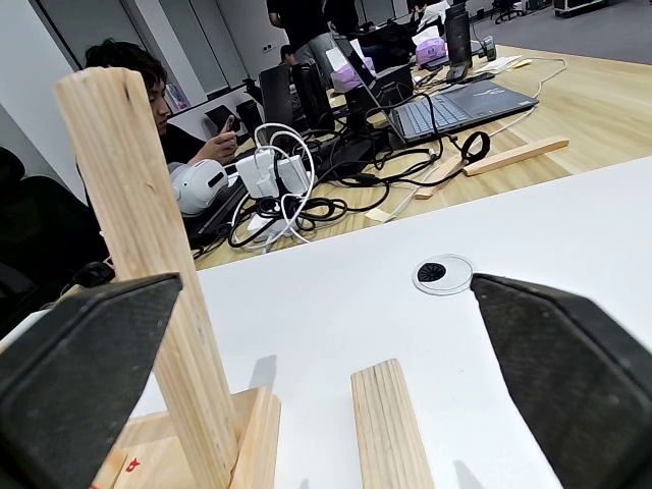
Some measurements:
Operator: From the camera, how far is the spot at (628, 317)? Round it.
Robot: Its depth is about 20 cm.
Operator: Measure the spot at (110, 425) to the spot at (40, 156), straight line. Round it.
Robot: Just about 170 cm.
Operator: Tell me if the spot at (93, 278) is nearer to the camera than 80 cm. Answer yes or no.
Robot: yes
